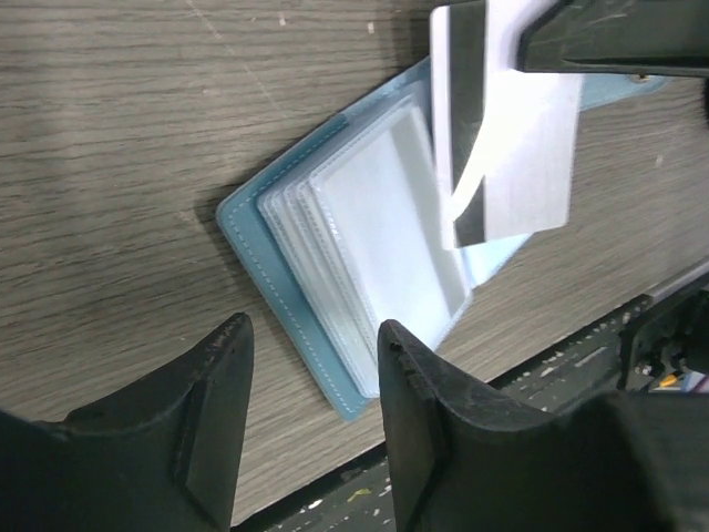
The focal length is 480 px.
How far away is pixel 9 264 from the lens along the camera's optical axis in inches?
4.46

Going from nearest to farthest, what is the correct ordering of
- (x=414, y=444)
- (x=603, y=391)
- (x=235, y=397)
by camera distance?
1. (x=414, y=444)
2. (x=235, y=397)
3. (x=603, y=391)

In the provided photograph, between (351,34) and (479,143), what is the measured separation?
58 millimetres

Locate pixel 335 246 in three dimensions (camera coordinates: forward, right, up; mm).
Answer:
(150, -6, 6)

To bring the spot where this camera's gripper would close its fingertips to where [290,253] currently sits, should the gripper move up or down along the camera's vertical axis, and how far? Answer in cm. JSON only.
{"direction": "up", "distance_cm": 2.3}

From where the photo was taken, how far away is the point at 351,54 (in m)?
0.161

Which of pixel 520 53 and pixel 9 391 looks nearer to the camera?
pixel 9 391

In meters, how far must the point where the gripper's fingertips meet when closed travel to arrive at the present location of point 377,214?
0.043

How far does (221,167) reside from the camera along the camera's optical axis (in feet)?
0.465

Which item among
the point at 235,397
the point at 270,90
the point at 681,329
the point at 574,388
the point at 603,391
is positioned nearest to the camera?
the point at 235,397

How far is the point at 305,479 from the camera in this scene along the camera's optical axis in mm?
196

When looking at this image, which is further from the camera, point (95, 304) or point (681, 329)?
point (681, 329)

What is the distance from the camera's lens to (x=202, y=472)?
3.26 inches

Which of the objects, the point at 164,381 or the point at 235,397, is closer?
the point at 164,381

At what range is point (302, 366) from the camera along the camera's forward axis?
18.0 centimetres

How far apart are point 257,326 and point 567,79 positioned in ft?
0.450

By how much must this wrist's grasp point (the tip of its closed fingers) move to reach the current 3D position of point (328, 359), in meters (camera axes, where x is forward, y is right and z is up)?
(0.024, 0.003, -0.015)

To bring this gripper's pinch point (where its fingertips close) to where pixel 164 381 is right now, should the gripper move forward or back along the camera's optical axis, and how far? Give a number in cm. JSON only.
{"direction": "back", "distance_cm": 6.0}

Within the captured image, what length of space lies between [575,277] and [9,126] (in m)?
0.285

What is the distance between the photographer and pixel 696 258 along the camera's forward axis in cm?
41.2

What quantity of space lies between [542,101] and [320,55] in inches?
3.14

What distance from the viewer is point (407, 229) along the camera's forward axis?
0.171m

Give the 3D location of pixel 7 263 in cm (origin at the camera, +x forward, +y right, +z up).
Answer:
(11.3, -8.7, 0.1)

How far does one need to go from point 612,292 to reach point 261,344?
0.263 metres

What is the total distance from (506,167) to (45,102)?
0.491 feet

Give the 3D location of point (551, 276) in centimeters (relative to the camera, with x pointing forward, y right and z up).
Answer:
(27.7, 11.0, -0.6)

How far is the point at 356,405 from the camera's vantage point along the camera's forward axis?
7.47 inches
